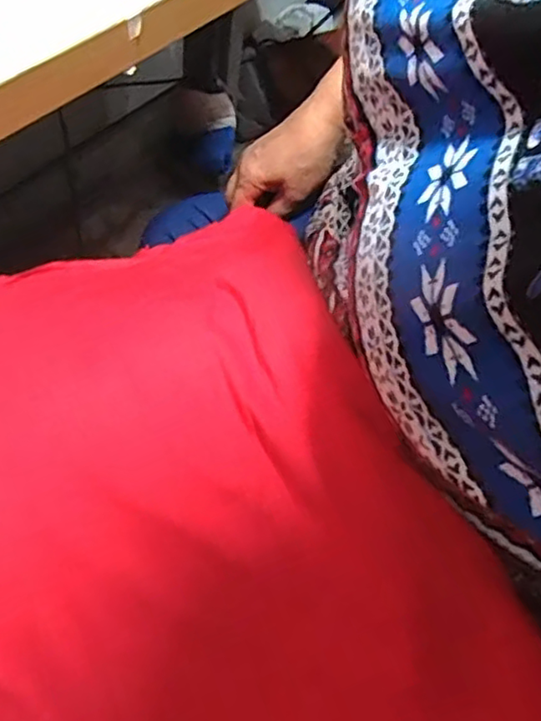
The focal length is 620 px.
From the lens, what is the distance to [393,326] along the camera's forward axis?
0.736 feet

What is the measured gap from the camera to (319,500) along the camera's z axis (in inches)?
13.21

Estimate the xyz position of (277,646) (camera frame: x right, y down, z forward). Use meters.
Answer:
(0.000, 0.140, 0.320)

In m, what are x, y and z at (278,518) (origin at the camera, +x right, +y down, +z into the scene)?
(0.001, 0.081, 0.335)

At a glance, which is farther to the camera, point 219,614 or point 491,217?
point 219,614

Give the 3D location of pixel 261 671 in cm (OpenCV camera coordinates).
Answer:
(-0.8, 15.1, 31.8)

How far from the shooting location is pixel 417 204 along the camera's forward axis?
0.749ft

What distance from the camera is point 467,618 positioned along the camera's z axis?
12.32 inches

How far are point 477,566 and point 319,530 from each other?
0.244ft

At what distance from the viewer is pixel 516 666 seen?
0.30 meters

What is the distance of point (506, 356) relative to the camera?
19.2 centimetres

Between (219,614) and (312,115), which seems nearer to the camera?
(219,614)

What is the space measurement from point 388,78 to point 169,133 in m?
0.97

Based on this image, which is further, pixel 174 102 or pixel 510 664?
pixel 174 102

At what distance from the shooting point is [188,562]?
335mm

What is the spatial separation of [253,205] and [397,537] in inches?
12.10

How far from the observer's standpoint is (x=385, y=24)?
0.821 ft

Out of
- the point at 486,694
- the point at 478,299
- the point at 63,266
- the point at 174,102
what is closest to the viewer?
the point at 478,299

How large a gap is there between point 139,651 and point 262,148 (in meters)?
0.39

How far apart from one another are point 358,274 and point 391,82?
8.0cm

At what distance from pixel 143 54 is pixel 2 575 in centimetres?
36.0

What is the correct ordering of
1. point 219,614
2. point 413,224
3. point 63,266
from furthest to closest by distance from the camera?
1. point 63,266
2. point 219,614
3. point 413,224

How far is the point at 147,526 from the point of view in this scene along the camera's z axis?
0.34 m
